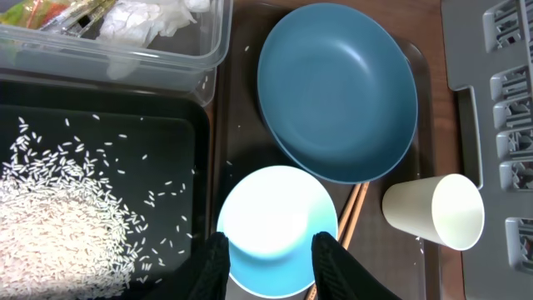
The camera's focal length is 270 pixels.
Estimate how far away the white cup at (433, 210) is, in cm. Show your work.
Physical span ≈ 7.1 cm
Endpoints: (424, 238), (446, 175)
Span in the image = √((446 − 424)² + (238 − 175)²) = 67 px
Depth = focal length × physical span ÷ span in the image = 270 × 7.1 ÷ 67 = 28.6 cm
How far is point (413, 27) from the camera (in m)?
0.410
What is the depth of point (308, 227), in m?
0.297
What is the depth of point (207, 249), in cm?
8.0
